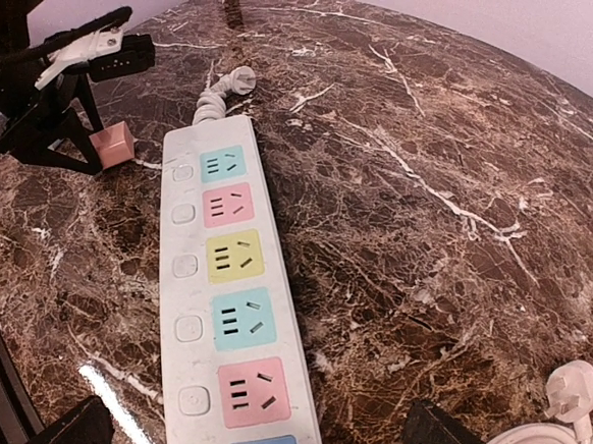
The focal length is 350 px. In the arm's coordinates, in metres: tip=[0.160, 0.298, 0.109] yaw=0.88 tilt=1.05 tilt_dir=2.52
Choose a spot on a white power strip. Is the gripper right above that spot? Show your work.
White power strip: at (231, 307)
Spot straight below the gripper: (276, 435)
Gap right in the image ~ -0.024 m
Gap up in the image ~ 0.071 m
Image right, in the arm's axes = (cos(yaw), sin(yaw)) = (cos(0.88), sin(0.88)) = (0.637, 0.771)
Image up, in the arm's axes = (-sin(yaw), cos(yaw)) = (-0.771, 0.637)
Move = gap right * image right + gap up * image up = -0.024 * (0.637, 0.771) + 0.071 * (-0.771, 0.637) = (-0.070, 0.027) m
New position = tip + move = (0.160, 0.298) + (-0.070, 0.027) = (0.090, 0.325) m
Distance to move = sqrt((-0.070)**2 + 0.027**2) = 0.075 m
Lined up (within 0.02 m)? 0.075 >= 0.02, so no
